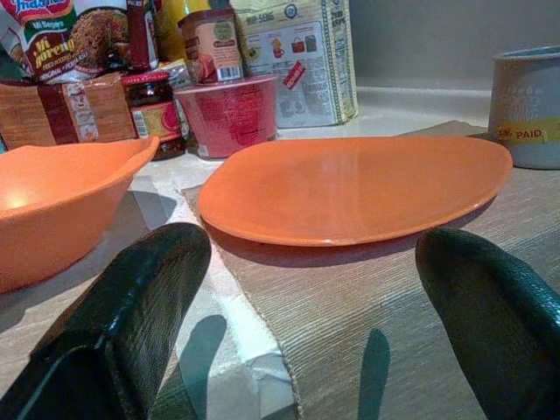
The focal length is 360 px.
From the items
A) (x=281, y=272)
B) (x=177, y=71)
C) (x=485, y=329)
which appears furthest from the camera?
(x=177, y=71)

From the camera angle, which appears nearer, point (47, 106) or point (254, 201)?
point (254, 201)

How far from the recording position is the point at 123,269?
7.0 centimetres

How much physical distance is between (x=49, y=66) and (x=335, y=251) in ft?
1.434

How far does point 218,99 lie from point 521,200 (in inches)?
11.55

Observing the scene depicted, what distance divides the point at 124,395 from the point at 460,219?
7.54 inches

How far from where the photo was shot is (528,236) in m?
0.183

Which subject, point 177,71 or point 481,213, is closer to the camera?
point 481,213

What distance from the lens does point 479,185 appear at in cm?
21.4

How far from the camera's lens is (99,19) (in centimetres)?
42.6

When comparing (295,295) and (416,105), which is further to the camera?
(416,105)

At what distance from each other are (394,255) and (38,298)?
0.614 feet

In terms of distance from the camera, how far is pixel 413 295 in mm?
157

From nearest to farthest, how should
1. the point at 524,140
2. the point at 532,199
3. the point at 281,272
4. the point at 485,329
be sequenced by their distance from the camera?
the point at 485,329
the point at 281,272
the point at 532,199
the point at 524,140

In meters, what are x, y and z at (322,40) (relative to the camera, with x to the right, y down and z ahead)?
(0.049, -0.213, 0.448)

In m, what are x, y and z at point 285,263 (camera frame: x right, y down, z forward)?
(0.001, 0.028, 0.186)

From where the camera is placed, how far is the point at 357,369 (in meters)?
0.159

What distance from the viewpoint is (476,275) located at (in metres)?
0.074

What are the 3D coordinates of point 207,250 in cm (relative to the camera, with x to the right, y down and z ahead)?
(-2.2, 1.2, 10.2)

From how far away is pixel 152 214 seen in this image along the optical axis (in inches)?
10.98

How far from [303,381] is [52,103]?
46.1 cm

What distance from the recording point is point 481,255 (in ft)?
0.246

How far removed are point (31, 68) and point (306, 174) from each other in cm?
37.7
